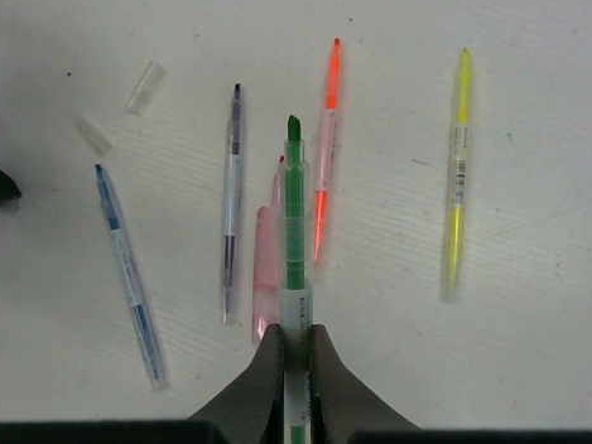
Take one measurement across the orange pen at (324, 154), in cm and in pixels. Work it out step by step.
True span ≈ 12.8 cm
Opposite edges: (314, 253), (338, 39)
Span in pixels = √((338 − 314)² + (253 − 39)²) = 215 px
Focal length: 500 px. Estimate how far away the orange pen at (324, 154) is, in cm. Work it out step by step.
Depth = focal length × true span / span in pixels = 500 × 12.8 / 215 = 29.8 cm
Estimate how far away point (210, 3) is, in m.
0.308
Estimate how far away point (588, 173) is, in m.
0.275
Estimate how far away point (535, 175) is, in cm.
27.8
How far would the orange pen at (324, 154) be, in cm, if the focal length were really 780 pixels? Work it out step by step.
Depth = focal length × true span / span in pixels = 780 × 12.8 / 215 = 46.4 cm
